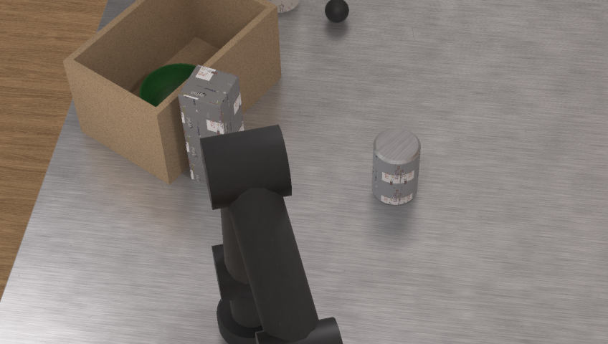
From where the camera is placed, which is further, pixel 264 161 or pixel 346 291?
pixel 346 291

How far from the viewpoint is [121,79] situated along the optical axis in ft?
6.47

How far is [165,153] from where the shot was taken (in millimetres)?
1830

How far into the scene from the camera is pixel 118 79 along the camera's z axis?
196.6 cm

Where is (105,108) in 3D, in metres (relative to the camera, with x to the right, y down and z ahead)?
(-0.320, -0.102, 1.853)

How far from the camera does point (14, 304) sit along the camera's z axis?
1748mm

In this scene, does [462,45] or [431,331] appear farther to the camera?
[462,45]

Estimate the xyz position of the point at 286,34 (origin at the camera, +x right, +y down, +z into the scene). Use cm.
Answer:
(-3.2, -25.2, 210.5)

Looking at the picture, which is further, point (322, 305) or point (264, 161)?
point (322, 305)

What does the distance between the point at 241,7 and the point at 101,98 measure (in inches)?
11.55

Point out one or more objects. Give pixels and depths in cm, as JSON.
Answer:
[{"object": "ball", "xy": [336, 11], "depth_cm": 208.7}]

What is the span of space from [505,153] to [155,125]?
58.0cm

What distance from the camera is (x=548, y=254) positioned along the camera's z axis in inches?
70.14

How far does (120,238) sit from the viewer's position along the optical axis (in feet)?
5.98

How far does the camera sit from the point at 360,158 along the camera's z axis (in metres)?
1.91

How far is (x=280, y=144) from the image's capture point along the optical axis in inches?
48.25

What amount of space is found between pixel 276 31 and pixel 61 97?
1105 mm
